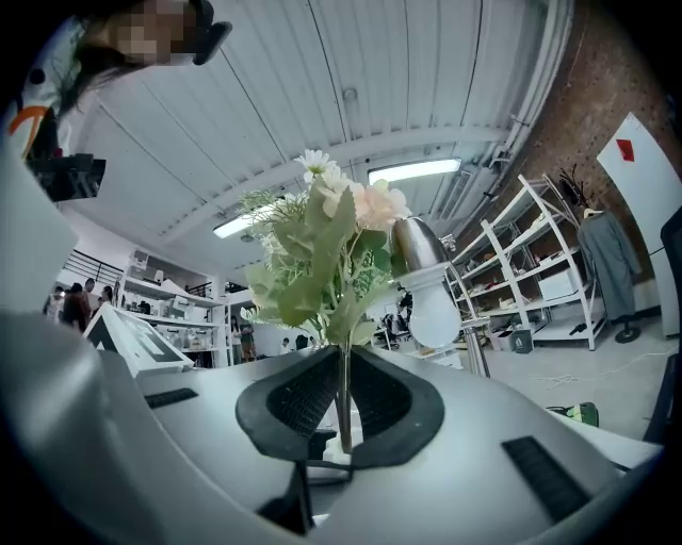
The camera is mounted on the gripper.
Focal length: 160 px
Give me the depth of the silver lamp at <426, 270>.
a) 0.04 meters
b) 0.07 meters
c) 0.13 meters
-> c) 0.13 meters
In the actual world, the silver lamp at <426, 270> is how far from the surface at <222, 294>?
a) 8.93 meters
b) 4.07 meters
c) 1.85 meters
d) 19.61 meters
-> b) 4.07 meters
Is the surface at <248, 185> farther from the camera than the surface at <256, 252>?
a) No
b) Yes
-> a) No
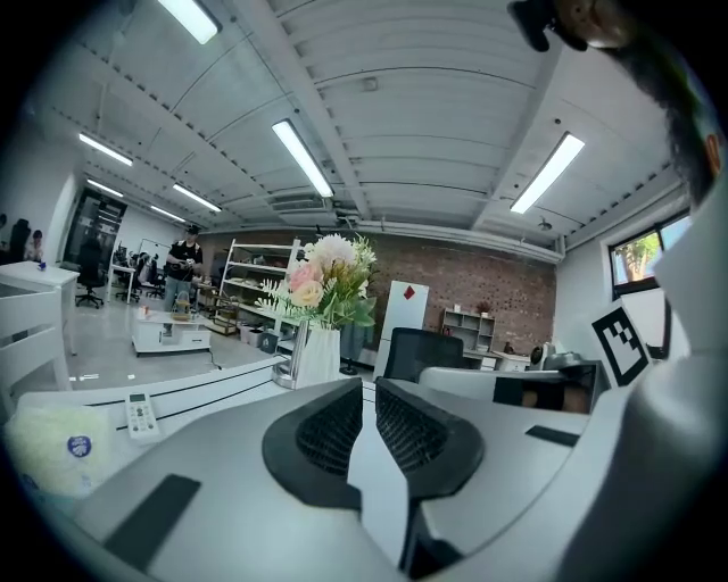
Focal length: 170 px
Give me the depth of the vase at <316, 351>.
a) 0.52 meters
b) 0.26 meters
-> b) 0.26 meters
In the actual world, the surface at <303, 234> is how far from the surface at <358, 217>?
a) 0.91 meters
b) 1.41 meters
-> b) 1.41 meters
Is the surface at <358, 217> farther from the camera than the surface at <314, 168>?
a) No
b) Yes
-> b) Yes
